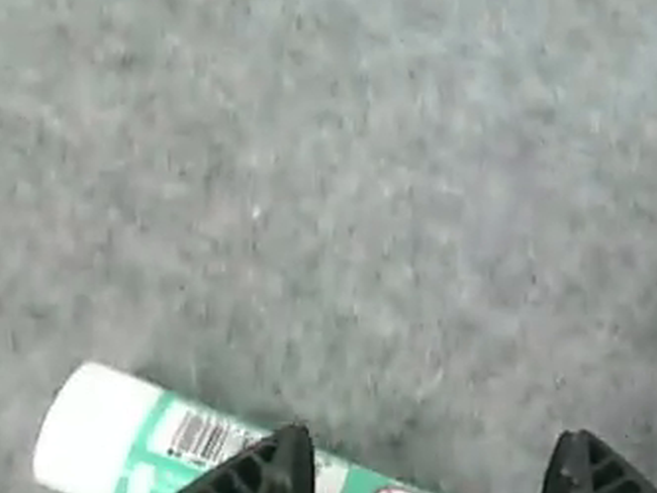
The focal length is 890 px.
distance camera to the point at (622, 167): 7.0 inches
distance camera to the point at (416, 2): 7.6 inches
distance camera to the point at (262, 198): 6.6 inches
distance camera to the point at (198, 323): 6.1 inches
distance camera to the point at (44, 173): 6.6 inches
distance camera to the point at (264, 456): 4.8 inches
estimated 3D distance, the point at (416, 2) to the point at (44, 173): 3.3 inches
